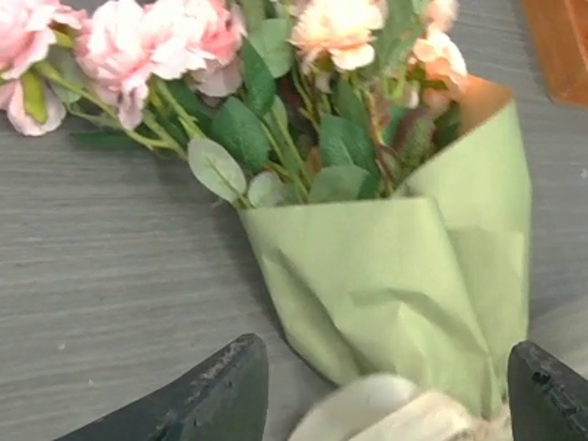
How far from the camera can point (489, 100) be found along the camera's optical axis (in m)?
0.425

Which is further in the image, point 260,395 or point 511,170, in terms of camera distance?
point 511,170

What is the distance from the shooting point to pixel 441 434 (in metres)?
0.279

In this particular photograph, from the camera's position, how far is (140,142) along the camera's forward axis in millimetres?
359

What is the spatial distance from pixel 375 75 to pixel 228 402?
0.310 meters

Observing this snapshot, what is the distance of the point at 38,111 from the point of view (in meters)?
0.354

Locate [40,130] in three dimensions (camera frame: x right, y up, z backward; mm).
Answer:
(-131, 46, -360)

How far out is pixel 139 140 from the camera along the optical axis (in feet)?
1.175

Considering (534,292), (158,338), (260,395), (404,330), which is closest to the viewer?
(260,395)

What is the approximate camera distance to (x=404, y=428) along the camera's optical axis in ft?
0.935

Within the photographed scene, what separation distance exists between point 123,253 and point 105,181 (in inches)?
1.69

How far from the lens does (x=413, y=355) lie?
0.317m

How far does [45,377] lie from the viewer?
0.316 meters

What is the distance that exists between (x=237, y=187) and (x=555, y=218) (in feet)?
0.962

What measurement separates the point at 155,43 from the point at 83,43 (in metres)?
0.034

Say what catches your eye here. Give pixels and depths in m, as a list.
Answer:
- cream ribbon (410, 438): 0.282 m

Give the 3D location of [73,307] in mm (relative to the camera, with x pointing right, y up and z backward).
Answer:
(-109, -45, -335)

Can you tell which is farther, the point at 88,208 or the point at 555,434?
the point at 88,208
